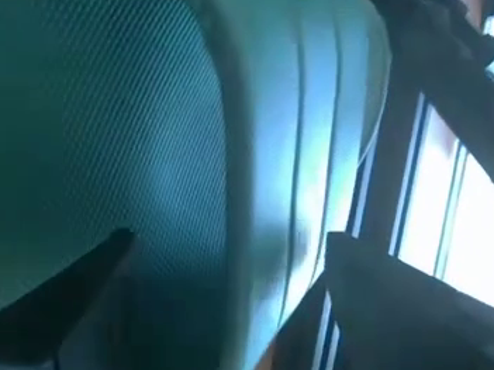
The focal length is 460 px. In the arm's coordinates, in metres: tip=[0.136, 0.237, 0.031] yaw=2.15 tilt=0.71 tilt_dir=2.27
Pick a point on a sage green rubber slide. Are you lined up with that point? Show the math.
Sage green rubber slide: at (135, 90)
Going straight down, the gripper lands at: (240, 245)
Error right in the picture ≈ -0.016 m
Error up in the picture ≈ 0.036 m
Picture right, in the arm's axes = (cos(yaw), sin(yaw)) = (cos(2.15), sin(2.15)) = (-0.547, 0.837)
Picture up, in the arm's axes = (-sin(yaw), cos(yaw)) = (-0.837, -0.547)
Move = error right · picture right + error up · picture up = -0.016 · (-0.547, 0.837) + 0.036 · (-0.837, -0.547) = (-0.021, -0.033) m
Target = tip + move = (0.136, 0.237) + (-0.021, -0.033) = (0.115, 0.204) m
Length of the move = √((-0.021)² + (-0.033)²) = 0.039 m
Lined up (within 0.02 m)? 0.039 ≥ 0.02, so no
